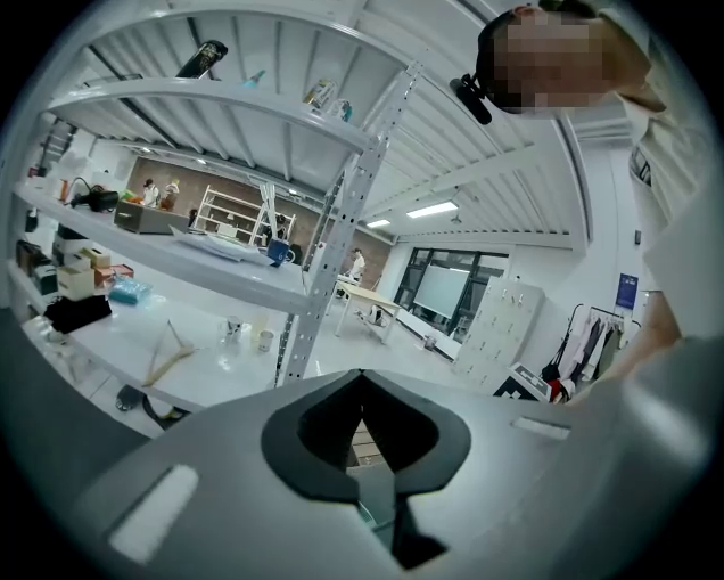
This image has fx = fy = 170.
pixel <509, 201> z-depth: 1.92 m
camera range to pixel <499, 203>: 2.11 m
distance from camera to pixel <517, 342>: 1.94 m
